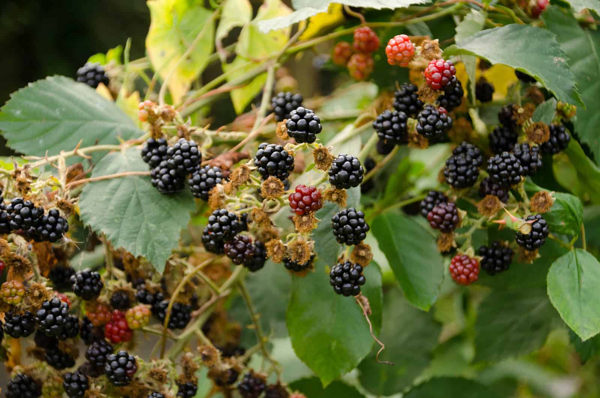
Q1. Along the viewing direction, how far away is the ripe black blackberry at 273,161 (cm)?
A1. 40.4 centimetres.

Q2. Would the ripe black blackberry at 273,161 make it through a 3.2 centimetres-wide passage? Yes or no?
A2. Yes

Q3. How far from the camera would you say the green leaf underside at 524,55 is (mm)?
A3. About 431 millimetres.

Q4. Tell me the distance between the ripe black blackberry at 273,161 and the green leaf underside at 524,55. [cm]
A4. They're about 14.4 centimetres apart.

